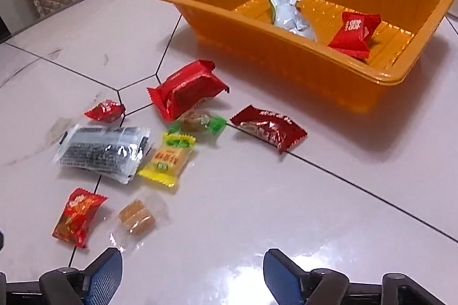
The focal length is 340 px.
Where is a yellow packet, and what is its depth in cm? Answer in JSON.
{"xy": [168, 160], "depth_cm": 25.8}
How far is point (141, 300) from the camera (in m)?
0.213
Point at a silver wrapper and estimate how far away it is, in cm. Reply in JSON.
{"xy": [290, 14], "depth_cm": 32.1}
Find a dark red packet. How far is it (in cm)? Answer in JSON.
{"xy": [268, 127], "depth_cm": 25.2}
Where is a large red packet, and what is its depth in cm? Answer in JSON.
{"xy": [186, 88], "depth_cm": 28.2}
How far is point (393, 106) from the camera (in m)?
0.256
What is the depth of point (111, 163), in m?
0.261
